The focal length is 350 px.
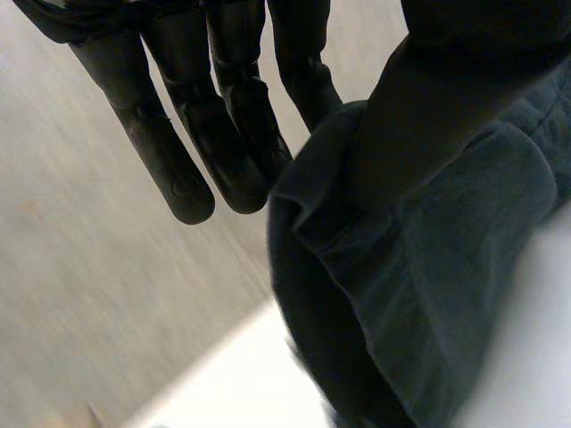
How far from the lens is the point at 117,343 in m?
0.630

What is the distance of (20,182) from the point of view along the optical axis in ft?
1.906

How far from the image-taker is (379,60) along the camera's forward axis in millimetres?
900

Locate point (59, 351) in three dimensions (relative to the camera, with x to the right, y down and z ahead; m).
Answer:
(-0.388, 0.231, 0.594)

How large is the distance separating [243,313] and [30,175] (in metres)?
0.458

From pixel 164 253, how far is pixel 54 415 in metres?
0.320

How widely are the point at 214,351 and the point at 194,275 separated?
0.515 ft

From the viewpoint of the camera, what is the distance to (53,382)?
58.9 centimetres

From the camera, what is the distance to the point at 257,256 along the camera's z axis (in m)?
0.743

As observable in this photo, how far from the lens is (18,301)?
574 millimetres

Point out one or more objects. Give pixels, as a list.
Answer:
- cloth (446, 294)

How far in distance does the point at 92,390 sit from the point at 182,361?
15.6cm

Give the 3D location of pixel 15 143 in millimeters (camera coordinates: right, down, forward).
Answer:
(-453, -124, 580)

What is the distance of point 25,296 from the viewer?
0.578 metres

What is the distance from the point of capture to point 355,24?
2.871 feet
